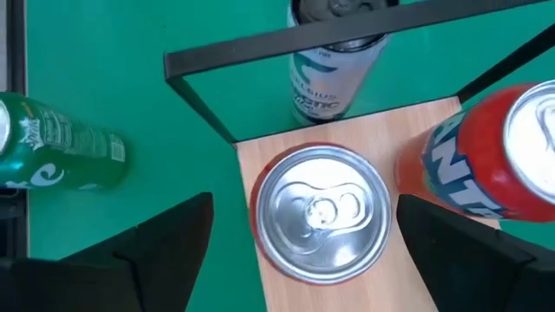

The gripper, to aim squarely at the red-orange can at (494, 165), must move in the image up.
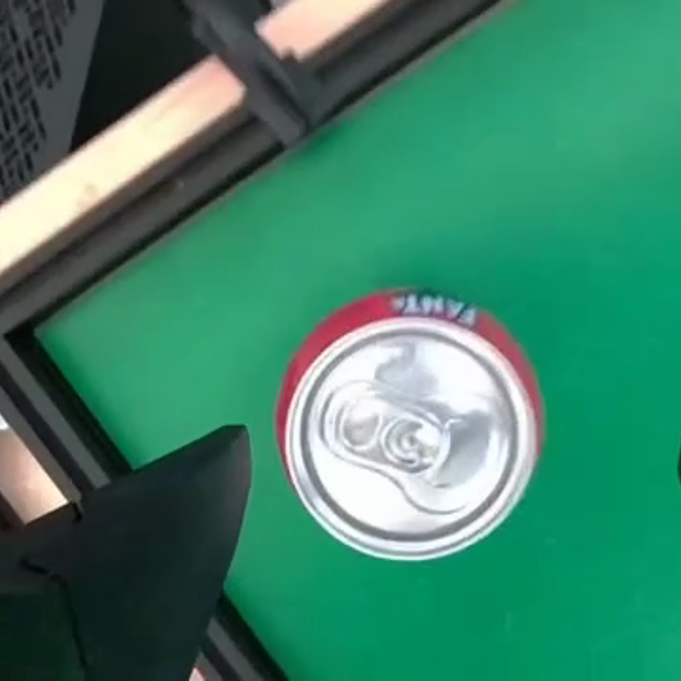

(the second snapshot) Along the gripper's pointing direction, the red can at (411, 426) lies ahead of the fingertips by 2.1 cm.
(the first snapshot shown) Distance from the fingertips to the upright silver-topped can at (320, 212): 0.6 cm.
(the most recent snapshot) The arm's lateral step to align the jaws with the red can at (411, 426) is 1.0 cm left.
